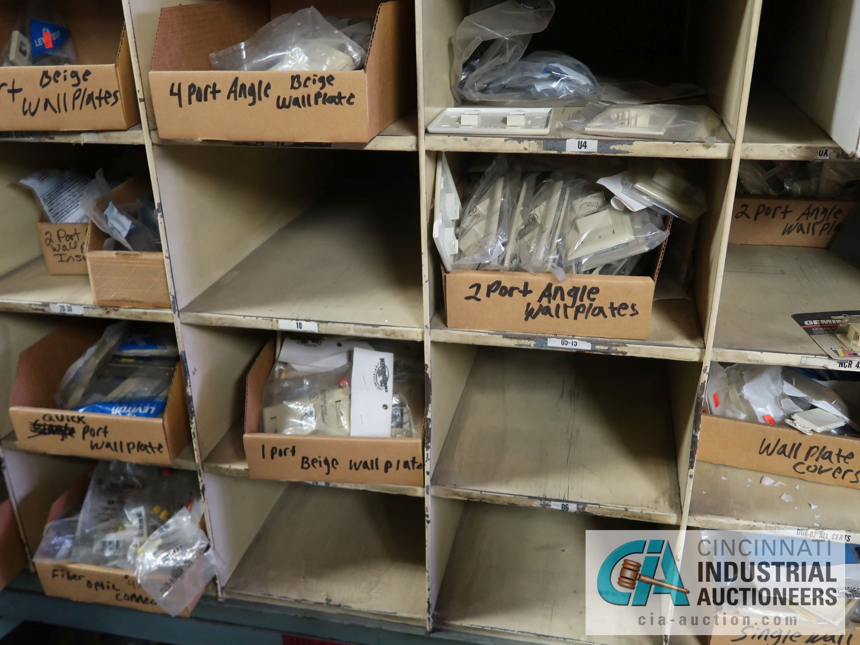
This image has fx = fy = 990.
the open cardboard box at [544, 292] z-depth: 92.2 cm.
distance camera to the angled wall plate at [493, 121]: 90.9 cm.
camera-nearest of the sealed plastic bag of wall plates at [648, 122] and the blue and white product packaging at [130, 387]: The sealed plastic bag of wall plates.
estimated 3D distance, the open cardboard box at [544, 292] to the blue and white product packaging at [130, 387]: 50.3 cm.
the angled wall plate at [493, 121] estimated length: 11.1 cm.
